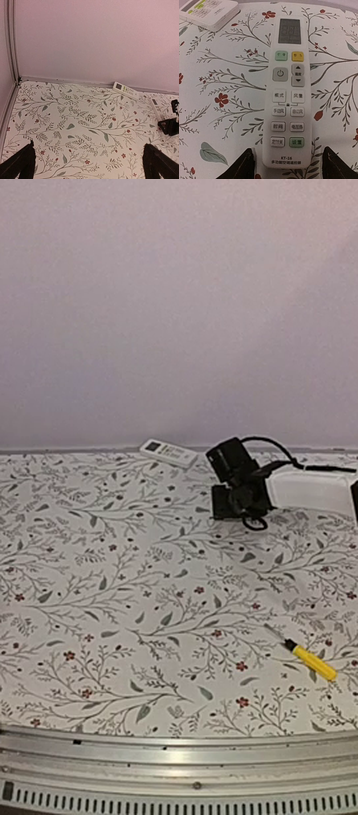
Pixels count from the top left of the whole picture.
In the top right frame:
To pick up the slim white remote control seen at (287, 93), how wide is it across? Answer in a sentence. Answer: For the slim white remote control seen at (287, 93), the width is 0.034 m.
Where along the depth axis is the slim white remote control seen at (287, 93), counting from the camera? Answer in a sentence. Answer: The range from the camera to the slim white remote control seen at (287, 93) is 0.096 m.
